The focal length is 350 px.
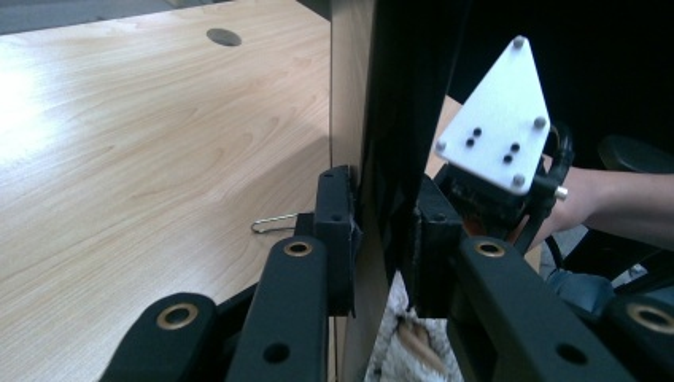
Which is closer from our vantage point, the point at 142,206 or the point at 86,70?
the point at 142,206

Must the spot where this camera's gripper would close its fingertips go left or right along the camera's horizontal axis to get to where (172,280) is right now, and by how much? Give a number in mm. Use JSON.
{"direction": "left", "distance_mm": 129}

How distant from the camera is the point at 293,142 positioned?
39.3 cm

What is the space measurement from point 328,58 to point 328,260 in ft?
1.762

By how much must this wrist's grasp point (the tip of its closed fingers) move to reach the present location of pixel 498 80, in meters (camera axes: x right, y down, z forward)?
(0.074, -0.059, 0.067)

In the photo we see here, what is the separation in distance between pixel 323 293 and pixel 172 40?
487 mm

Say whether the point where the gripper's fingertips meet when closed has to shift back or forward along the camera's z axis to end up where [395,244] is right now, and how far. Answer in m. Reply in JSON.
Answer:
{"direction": "back", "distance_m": 0.024}

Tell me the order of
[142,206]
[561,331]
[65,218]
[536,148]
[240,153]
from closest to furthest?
1. [561,331]
2. [536,148]
3. [65,218]
4. [142,206]
5. [240,153]

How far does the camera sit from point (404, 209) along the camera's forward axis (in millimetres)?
82

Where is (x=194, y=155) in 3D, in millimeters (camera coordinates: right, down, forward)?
(-137, -35, 332)

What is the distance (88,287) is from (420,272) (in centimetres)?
23.9

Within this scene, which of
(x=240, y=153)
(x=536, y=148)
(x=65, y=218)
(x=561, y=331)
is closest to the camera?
(x=561, y=331)

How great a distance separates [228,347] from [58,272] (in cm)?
23.2

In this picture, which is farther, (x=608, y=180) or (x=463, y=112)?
(x=608, y=180)

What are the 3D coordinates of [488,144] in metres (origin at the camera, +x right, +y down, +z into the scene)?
(0.076, -0.024, 0.172)

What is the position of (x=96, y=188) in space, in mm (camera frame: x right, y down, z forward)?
(-193, -2, 275)

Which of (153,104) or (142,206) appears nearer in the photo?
(142,206)

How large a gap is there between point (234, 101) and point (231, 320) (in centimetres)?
37.6

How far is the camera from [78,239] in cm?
24.5

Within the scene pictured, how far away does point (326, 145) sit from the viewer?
1.344 feet

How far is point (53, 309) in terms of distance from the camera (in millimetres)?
213

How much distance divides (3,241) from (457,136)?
0.294 m

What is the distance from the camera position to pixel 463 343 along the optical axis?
71 mm

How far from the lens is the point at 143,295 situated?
236 millimetres

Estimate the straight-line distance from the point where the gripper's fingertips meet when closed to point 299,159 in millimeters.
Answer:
273

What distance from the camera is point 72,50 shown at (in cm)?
37.0

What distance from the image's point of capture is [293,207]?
331 mm
